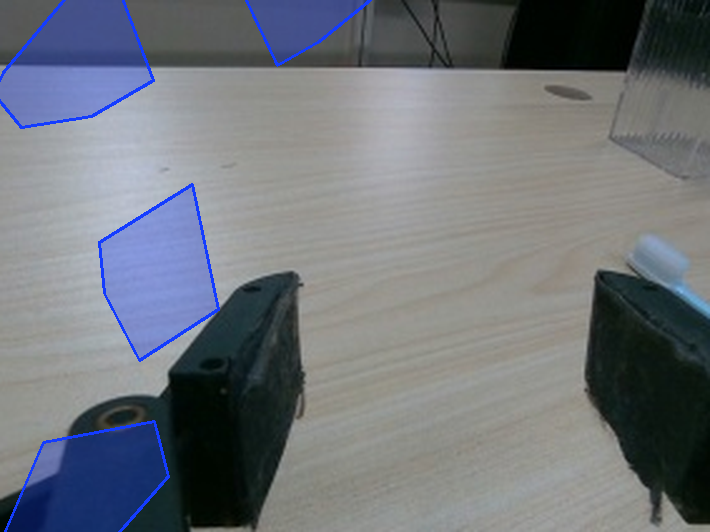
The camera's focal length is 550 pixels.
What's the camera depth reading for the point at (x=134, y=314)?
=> 19.4 cm
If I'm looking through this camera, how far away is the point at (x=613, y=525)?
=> 13.9 cm
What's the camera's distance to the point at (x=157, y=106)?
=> 36.3 cm
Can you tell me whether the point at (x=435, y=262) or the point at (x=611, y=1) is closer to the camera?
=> The point at (x=435, y=262)
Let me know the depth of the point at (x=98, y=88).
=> 38.0 cm
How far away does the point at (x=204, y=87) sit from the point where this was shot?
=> 40.9 cm
